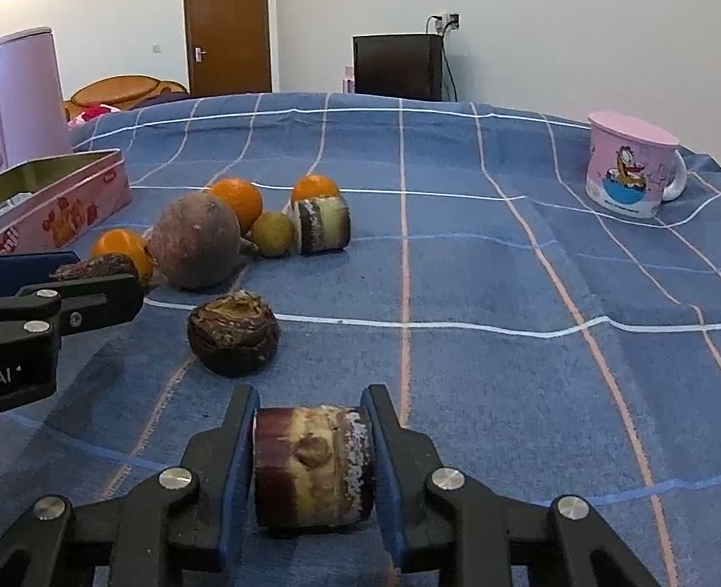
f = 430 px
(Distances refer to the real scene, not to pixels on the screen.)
[INFO] Euclidean pixel (314, 50)–pixel (497, 0): 212.8 centimetres
[INFO] pixel (434, 527)/pixel (651, 315) farther from lens: Pixel (651, 315)
[INFO] pixel (397, 578) camera range: 9.4 centimetres
[INFO] camera depth of pixel (497, 0): 123.3 centimetres
[INFO] pixel (392, 142) depth estimate: 45.1 centimetres
[INFO] pixel (314, 50) depth estimate: 297.6 centimetres
[INFO] depth of pixel (328, 363): 17.0 centimetres
